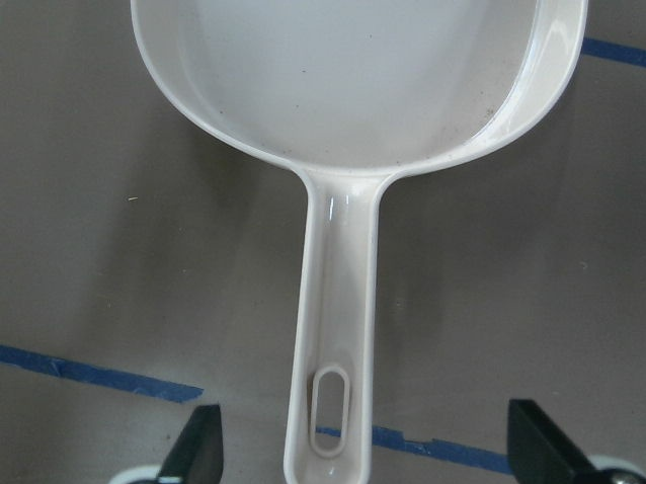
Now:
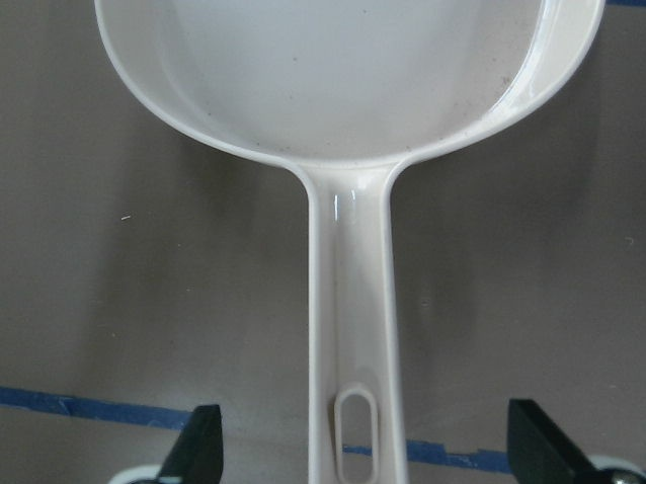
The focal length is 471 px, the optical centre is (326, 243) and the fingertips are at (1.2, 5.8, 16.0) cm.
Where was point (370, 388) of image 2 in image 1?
[346, 368]
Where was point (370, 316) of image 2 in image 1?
[353, 305]
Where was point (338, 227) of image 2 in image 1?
[331, 226]
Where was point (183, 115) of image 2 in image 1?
[198, 110]
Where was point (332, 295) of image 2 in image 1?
[323, 284]
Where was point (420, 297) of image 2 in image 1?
[395, 297]
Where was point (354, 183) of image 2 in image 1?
[349, 189]
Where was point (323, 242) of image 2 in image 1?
[317, 238]
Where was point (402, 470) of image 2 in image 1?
[367, 441]
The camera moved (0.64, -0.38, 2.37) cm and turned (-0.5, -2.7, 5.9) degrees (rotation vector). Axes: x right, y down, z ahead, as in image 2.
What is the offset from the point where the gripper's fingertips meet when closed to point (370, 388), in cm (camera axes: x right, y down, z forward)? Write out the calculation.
Same point in image 1: (346, 368)
Lens distortion: small
With the camera's turn undone = (346, 368) rotated by (0.5, 2.7, -5.9) degrees = (381, 360)
Parallax in y = 360 - 388 = -28 px
Pixels from centre = 360 - 243 = 117 px
Depth = (focal length * move down - pixels from centre * move ahead) / parallax = (471 * (-0.38) - 117 * 2.37) / (-28) = (-178.98 - 277.29) / (-28) = -456.27 / (-28) = 16.3 cm
Right of the camera = (x - centre x) * depth / focal length = (370 - 326) * 16.3 / 471 = 1.5 cm
Down from the camera = (y - centre y) * depth / focal length = (388 - 243) * 16.3 / 471 = 5.0 cm
Offset = (right, down, depth) - fingertips = (1.5, 5.0, 16.3) - (1.2, 5.8, 16.0) = (0.3, -0.8, 0.3) cm
If I closed now, would that point be between the fingertips? yes
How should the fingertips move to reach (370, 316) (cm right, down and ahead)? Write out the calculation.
Same point in image 1: (353, 305)
Lens distortion: small
With the camera's turn undone = (353, 305) rotated by (0.5, 2.7, -5.9) degrees = (381, 297)
Parallax in y = 297 - 316 = -19 px
Pixels from centre = 297 - 243 = 54 px
Depth = (focal length * move down - pixels from centre * move ahead) / parallax = (471 * (-0.38) - 54 * 2.37) / (-19) = (-178.98 - 127.98) / (-19) = -306.96 / (-19) = 16.2 cm
Right of the camera = (x - centre x) * depth / focal length = (370 - 326) * 16.2 / 471 = 1.5 cm
Down from the camera = (y - centre y) * depth / focal length = (316 - 243) * 16.2 / 471 = 2.5 cm
Offset = (right, down, depth) - fingertips = (1.5, 2.5, 16.2) - (1.2, 5.8, 16.0) = (0.3, -3.3, 0.2) cm
If I closed now, would that point be between the fingertips? no
